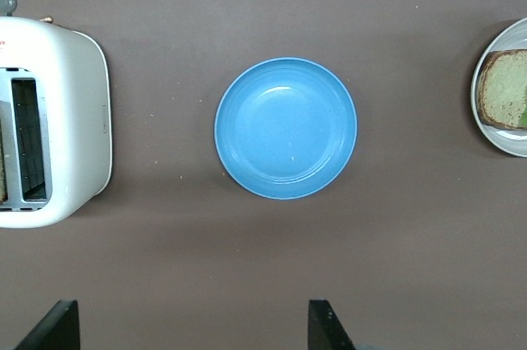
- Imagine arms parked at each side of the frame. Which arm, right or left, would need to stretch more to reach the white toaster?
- right
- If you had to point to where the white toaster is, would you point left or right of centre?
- left
